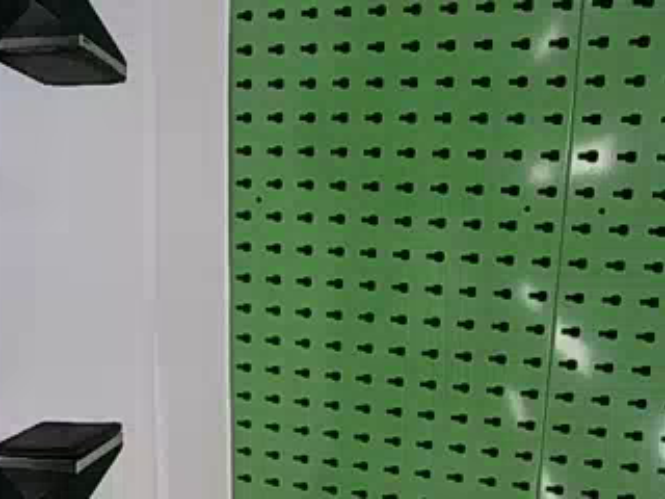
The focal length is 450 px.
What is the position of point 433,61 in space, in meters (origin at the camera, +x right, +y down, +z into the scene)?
(0.142, -0.265, 0.628)

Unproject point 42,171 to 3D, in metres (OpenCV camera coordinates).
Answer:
(-0.233, -0.063, 0.365)

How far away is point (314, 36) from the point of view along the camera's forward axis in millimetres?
656

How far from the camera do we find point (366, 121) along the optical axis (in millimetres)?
655

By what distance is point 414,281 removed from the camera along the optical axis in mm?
668

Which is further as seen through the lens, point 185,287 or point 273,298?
point 273,298

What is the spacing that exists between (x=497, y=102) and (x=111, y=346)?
0.567 meters

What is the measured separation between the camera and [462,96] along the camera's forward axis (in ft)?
2.053

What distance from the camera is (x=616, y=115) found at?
589 millimetres

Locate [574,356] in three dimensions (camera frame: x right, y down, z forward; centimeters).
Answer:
(34.9, 15.5, 63.3)

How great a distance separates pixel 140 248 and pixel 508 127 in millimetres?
500

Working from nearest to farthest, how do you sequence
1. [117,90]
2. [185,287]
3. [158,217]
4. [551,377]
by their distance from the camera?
[117,90], [158,217], [185,287], [551,377]

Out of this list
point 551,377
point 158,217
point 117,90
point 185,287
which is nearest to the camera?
point 117,90

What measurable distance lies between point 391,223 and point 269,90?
0.891 ft

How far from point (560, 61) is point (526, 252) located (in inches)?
10.36

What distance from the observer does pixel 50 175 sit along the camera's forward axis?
37.2 centimetres

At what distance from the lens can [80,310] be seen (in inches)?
16.12

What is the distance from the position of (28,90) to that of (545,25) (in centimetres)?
60.3

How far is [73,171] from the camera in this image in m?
0.396

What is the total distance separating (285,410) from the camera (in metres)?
0.732

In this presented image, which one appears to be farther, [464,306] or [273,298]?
[273,298]

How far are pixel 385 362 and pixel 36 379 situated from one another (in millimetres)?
463

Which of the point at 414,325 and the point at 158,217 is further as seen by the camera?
the point at 414,325
